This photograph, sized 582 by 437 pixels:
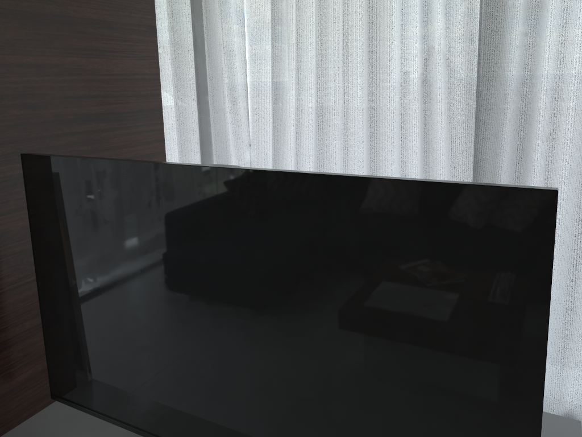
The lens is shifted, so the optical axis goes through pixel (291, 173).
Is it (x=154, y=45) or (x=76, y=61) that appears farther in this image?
(x=154, y=45)

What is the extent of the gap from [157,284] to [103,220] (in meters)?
0.21

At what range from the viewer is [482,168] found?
203cm

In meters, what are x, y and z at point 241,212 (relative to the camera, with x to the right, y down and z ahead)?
(-0.10, 0.08, 1.00)

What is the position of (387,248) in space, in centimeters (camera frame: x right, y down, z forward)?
(17, 13, 87)

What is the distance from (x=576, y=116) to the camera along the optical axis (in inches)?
74.0

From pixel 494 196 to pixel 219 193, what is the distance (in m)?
0.52

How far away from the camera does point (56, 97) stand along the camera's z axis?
1.49m

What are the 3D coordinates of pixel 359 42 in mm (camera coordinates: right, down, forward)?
(308, -588, 2260)

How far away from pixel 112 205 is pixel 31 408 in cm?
77

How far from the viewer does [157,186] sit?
43.1 inches

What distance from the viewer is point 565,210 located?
1944mm

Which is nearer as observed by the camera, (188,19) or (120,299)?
(120,299)

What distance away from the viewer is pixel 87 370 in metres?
1.32

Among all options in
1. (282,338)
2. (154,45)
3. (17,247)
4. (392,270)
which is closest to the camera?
(392,270)

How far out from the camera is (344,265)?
91 cm

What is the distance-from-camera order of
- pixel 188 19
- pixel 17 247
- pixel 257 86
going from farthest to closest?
pixel 188 19 → pixel 257 86 → pixel 17 247

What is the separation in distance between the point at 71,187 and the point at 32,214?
19 cm

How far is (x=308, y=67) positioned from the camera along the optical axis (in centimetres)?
239

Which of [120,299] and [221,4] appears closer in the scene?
[120,299]

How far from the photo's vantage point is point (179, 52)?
8.76 feet

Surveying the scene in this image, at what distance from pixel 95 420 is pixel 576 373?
1.81m

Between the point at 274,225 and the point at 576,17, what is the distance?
5.01 feet
